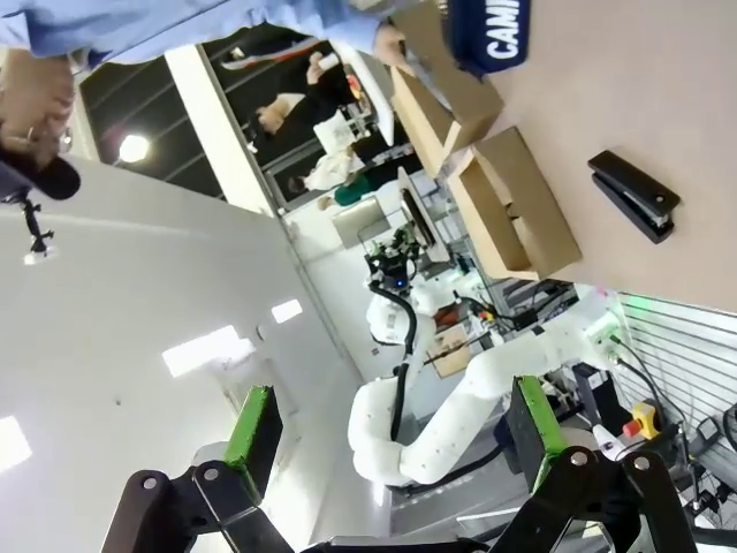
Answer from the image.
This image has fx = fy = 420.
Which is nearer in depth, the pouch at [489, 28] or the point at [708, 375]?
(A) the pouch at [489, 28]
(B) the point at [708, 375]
A
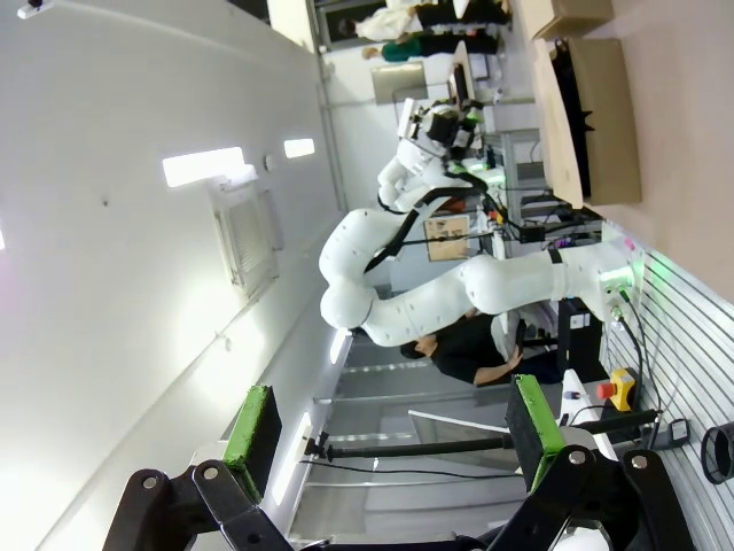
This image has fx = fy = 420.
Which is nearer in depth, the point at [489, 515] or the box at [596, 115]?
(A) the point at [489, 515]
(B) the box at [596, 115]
B
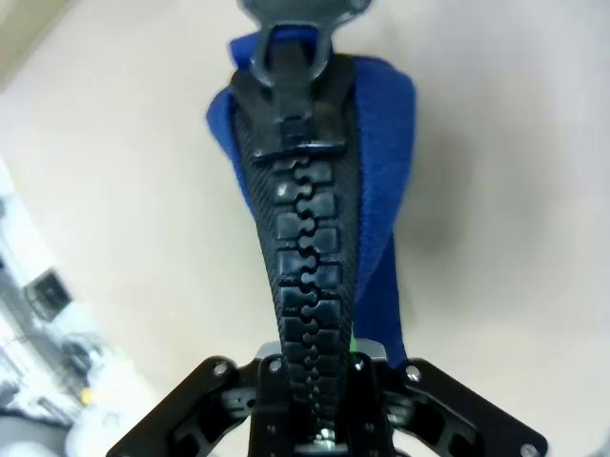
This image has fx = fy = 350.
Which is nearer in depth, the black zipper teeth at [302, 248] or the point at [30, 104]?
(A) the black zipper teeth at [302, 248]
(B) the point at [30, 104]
A
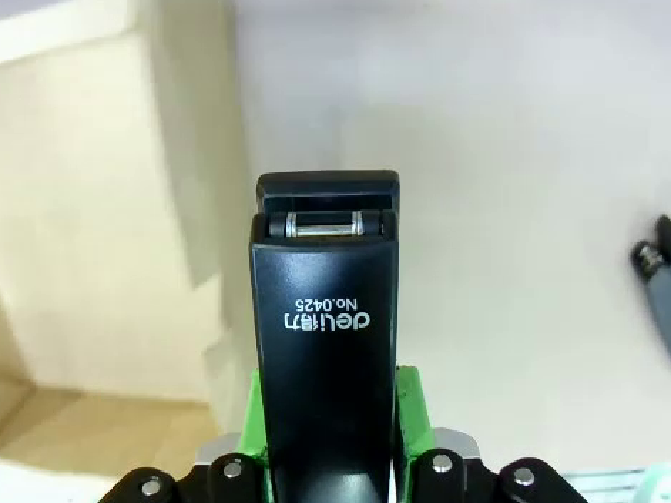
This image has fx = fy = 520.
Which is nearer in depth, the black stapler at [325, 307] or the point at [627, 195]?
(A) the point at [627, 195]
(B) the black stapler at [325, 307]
B
